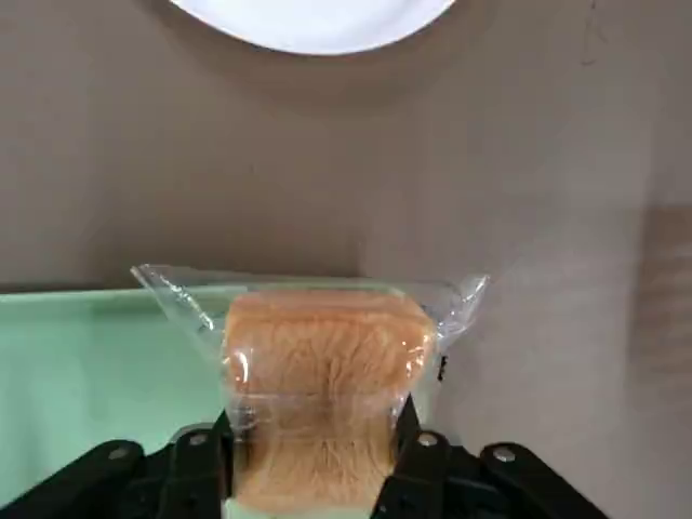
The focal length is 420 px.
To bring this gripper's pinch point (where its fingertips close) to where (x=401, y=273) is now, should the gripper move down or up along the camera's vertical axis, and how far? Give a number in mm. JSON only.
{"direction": "up", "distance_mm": 47}

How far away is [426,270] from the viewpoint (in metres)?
0.212

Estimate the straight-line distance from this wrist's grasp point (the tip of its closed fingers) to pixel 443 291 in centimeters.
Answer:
8.9

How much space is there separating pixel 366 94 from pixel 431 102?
0.109 feet

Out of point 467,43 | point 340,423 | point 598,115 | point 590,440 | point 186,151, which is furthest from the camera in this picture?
point 590,440

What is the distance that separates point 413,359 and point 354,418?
0.081 feet

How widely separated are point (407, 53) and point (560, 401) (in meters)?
0.207

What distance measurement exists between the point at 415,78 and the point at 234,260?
0.397 ft

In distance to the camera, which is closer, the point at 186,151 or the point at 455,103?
the point at 186,151

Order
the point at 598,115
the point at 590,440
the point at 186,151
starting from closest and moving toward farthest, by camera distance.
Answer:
1. the point at 186,151
2. the point at 598,115
3. the point at 590,440

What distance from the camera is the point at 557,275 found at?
0.231 metres

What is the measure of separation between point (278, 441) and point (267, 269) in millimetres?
88

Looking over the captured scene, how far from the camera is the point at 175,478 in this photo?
85 millimetres

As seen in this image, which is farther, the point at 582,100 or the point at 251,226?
the point at 582,100

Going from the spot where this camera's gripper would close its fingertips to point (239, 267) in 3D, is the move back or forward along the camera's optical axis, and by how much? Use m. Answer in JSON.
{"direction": "forward", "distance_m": 0.034}

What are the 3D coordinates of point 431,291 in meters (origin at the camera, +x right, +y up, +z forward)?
(0.042, -0.013, 0.212)

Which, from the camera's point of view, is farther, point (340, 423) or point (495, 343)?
point (495, 343)

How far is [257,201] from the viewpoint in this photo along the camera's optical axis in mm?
189

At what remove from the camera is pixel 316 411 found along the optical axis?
4.83 inches

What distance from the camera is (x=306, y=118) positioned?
19.0cm

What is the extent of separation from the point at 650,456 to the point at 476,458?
0.759 ft

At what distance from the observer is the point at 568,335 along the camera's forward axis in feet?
0.776

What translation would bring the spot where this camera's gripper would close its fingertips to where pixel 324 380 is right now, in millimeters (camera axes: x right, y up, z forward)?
(2, 17, -33)

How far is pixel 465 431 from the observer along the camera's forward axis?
0.227 metres

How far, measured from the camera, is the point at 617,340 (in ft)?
0.805

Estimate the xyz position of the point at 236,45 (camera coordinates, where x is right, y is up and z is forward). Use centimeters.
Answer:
(-4.8, 9.5, 18.0)

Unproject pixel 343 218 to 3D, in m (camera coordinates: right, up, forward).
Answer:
(-0.002, 0.022, 0.199)
